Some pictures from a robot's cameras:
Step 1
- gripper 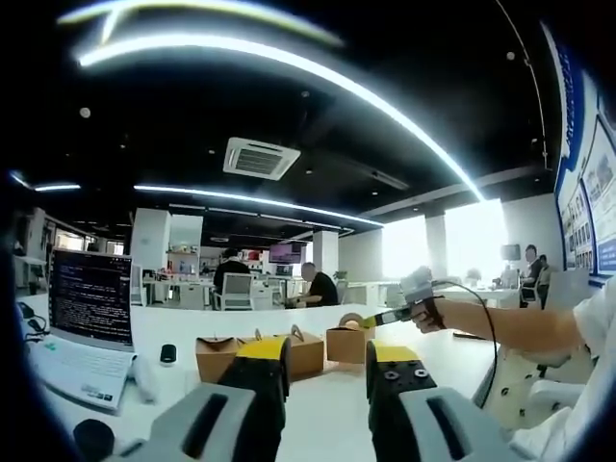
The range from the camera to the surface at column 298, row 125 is 227 centimetres.
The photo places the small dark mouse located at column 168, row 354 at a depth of 36 centimetres.
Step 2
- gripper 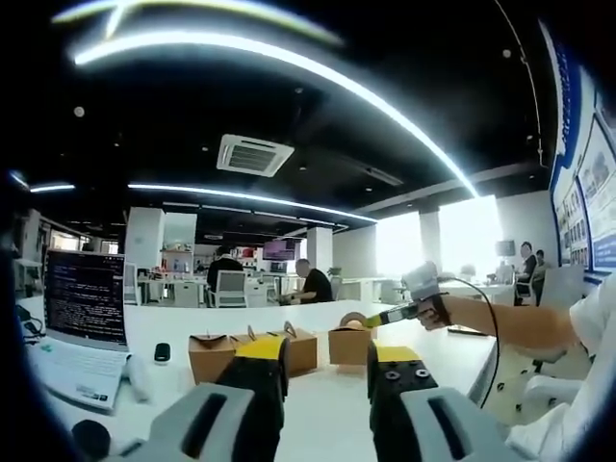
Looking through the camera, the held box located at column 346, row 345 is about 41 centimetres away.
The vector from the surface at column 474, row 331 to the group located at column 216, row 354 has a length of 78 centimetres.
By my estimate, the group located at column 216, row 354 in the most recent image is 31 centimetres from the camera.
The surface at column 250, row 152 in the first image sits 229 centimetres from the camera.
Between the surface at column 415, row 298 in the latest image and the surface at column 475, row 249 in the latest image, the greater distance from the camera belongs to the surface at column 475, row 249 in the latest image.
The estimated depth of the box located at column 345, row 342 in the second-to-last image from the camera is 44 centimetres.
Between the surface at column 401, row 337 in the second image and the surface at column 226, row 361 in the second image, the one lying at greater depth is the surface at column 401, row 337 in the second image.
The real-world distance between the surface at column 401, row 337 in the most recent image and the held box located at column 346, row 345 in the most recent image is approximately 33 centimetres.
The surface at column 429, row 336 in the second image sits 60 centimetres from the camera.
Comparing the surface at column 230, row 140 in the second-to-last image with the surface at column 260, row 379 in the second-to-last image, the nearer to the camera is the surface at column 260, row 379 in the second-to-last image.
